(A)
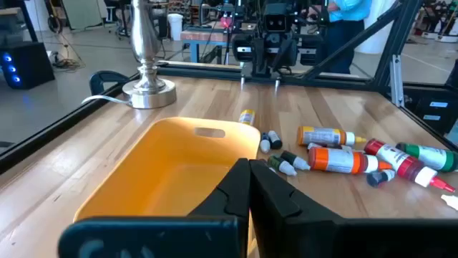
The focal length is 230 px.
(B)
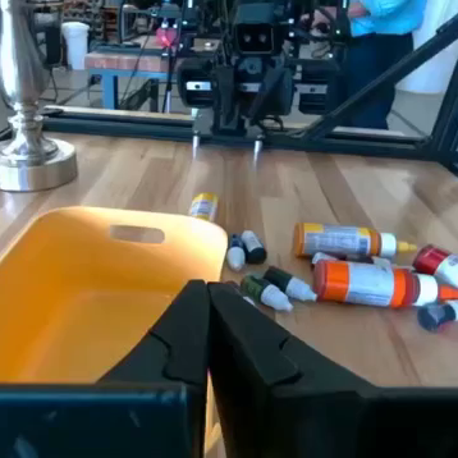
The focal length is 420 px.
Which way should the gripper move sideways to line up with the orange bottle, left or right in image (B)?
right

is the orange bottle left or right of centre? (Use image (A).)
right

